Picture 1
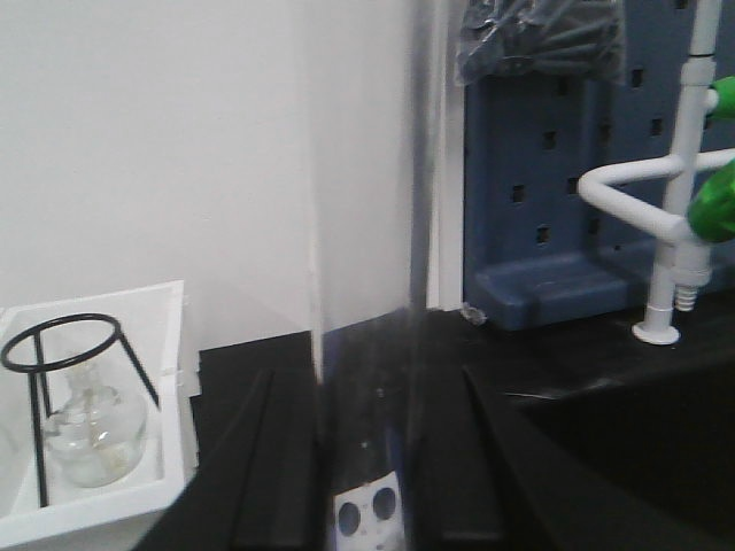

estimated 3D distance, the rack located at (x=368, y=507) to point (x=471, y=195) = 555 millimeters
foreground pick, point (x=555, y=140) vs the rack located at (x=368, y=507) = the rack located at (x=368, y=507)
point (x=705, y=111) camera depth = 492 millimeters
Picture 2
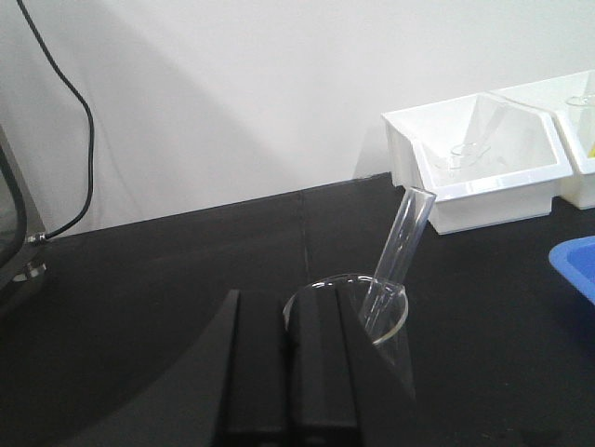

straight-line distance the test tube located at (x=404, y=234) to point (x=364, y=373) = 218 millimeters
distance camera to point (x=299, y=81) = 749 millimeters
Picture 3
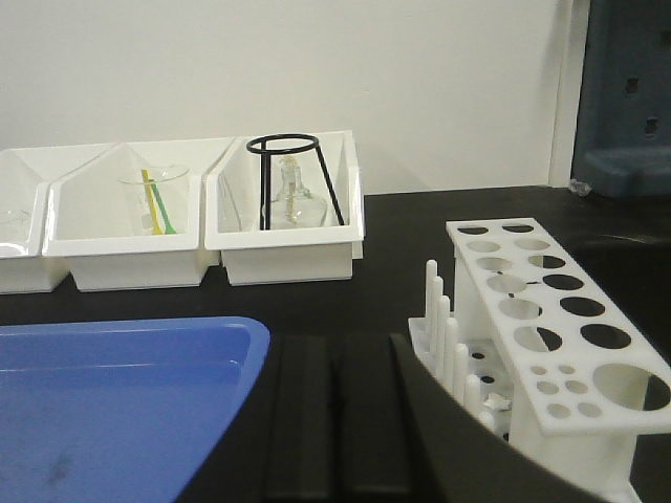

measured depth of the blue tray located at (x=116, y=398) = 395 millimeters
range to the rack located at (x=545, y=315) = 288 millimeters
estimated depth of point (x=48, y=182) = 544 millimeters
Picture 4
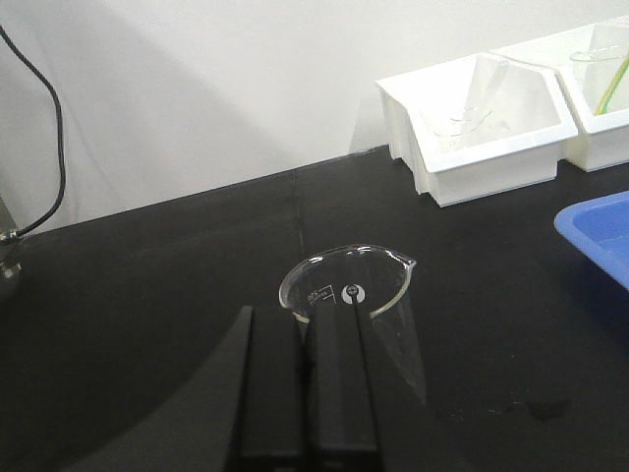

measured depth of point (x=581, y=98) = 504 millimeters
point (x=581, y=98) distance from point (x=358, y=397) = 525 millimeters
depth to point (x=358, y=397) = 81 millimeters
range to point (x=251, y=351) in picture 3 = 385 millimeters
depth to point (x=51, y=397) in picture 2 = 420 millimeters
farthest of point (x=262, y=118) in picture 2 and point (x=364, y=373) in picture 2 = point (x=262, y=118) in picture 2
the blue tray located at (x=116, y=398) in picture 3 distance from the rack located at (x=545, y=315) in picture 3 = 310 millimeters
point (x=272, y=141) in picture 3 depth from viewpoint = 626 millimeters
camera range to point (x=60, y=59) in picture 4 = 714 millimeters
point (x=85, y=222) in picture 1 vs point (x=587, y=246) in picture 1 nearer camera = point (x=85, y=222) in picture 1
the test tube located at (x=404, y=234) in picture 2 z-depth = 291 millimeters
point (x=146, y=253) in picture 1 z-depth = 604 millimeters
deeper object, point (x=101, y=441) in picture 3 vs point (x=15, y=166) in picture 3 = point (x=15, y=166) in picture 3
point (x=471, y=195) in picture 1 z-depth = 628 millimeters
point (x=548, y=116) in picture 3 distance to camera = 737 millimeters
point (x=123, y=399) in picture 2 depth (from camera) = 400 millimeters
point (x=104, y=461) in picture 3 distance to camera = 341 millimeters
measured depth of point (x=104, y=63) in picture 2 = 740 millimeters
